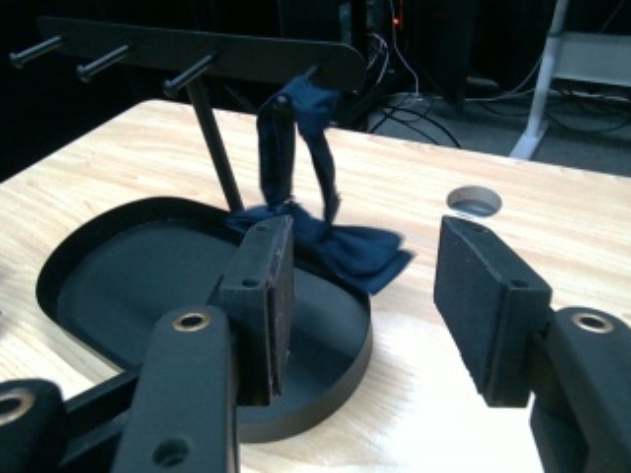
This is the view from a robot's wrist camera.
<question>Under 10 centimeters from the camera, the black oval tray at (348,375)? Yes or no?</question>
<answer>no</answer>
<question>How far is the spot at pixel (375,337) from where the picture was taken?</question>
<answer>roughly 30.3 centimeters</answer>
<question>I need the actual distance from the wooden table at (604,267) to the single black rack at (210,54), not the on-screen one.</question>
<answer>roughly 31.6 centimeters</answer>
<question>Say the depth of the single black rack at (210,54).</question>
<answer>roughly 24.1 centimeters</answer>
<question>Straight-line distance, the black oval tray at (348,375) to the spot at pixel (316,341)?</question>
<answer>roughly 5.5 centimeters</answer>
